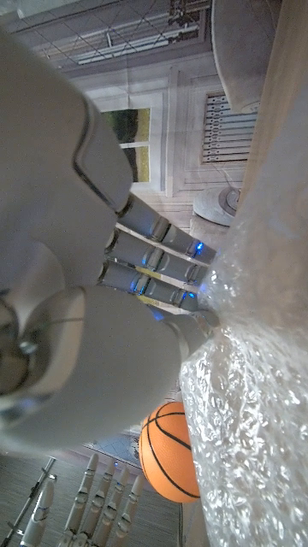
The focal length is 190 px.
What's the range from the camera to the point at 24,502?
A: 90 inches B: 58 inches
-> B
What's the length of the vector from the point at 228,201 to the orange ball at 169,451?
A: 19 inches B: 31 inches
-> A
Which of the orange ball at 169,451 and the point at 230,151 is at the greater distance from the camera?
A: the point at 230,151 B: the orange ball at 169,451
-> A
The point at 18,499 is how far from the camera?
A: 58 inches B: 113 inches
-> A
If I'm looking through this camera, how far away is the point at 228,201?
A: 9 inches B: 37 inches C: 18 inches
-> C
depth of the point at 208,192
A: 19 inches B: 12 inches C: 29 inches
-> A
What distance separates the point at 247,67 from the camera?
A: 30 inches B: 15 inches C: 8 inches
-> B
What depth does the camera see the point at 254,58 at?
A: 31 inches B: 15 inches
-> B
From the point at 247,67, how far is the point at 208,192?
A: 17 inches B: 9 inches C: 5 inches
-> B
